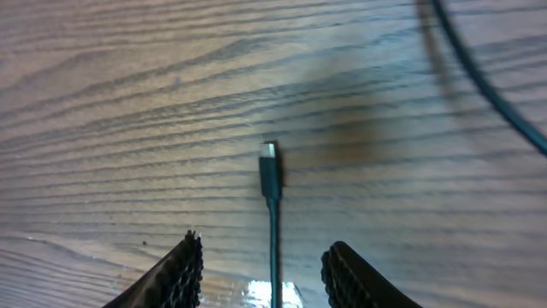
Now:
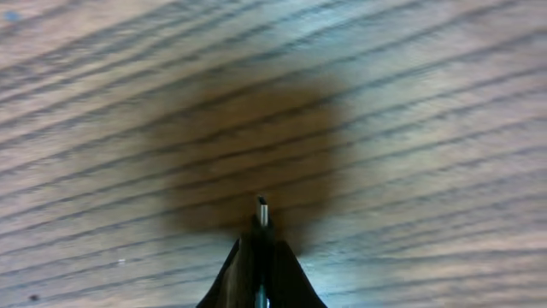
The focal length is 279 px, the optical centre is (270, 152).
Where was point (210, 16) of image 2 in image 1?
[289, 99]
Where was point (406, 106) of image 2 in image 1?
[407, 181]
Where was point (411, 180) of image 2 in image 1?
[402, 231]
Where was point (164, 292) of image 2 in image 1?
[221, 262]
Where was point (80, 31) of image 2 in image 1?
[211, 93]
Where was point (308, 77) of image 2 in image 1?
[343, 148]
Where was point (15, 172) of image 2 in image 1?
[154, 165]
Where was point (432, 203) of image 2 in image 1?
[416, 252]
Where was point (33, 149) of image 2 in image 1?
[167, 154]
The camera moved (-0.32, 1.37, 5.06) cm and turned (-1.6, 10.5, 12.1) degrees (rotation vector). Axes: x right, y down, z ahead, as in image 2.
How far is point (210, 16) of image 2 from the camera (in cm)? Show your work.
Same point in image 1: (289, 99)
Lens distortion: small
Corrected for the turn = (289, 99) rotated by (1.6, -10.5, -12.1) degrees = (225, 93)
Shift in y = 93 - 16 = 77 px
Pixels from centre = 93 - 152 = -59 px
Depth = (focal length * move down - pixels from centre * move ahead) / shift = (279 * 1.37 - (-59) * 5.06) / 77 = (382.23 - (-298.54)) / 77 = 680.77 / 77 = 8.8 cm
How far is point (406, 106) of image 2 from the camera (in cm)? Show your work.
Same point in image 1: (407, 181)
Lens distortion: small
Corrected for the turn = (407, 181) rotated by (1.6, -10.5, -12.1) degrees = (350, 149)
Shift in x = 350 - 406 = -56 px
Pixels from centre = 350 - 270 = 80 px
Depth = (focal length * move right - pixels from centre * move ahead) / shift = (279 * (-0.32) - 80 * 5.06) / (-56) = (-89.28 - 404.8) / (-56) = -494.08 / (-56) = 8.8 cm
